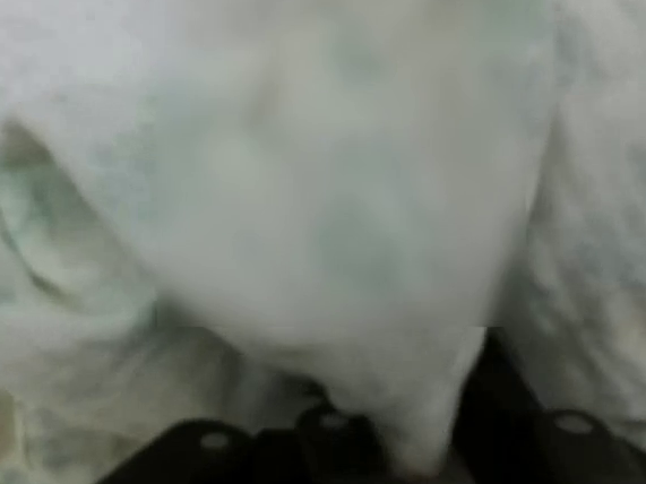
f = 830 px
Question: Depth reading at the spot at pixel (642, 2)?
Answer: Its depth is about 14.4 cm.

Question: Depth reading at the spot at pixel (153, 113)?
Answer: Its depth is about 14.9 cm.

Question: Depth reading at the spot at pixel (526, 35)?
Answer: Its depth is about 14.3 cm.

Question: Depth reading at the spot at pixel (251, 442)?
Answer: Its depth is about 11.9 cm.

Question: Depth reading at the spot at pixel (269, 281)?
Answer: Its depth is about 14.0 cm.

Question: Depth reading at the spot at pixel (46, 26)?
Answer: Its depth is about 14.4 cm.

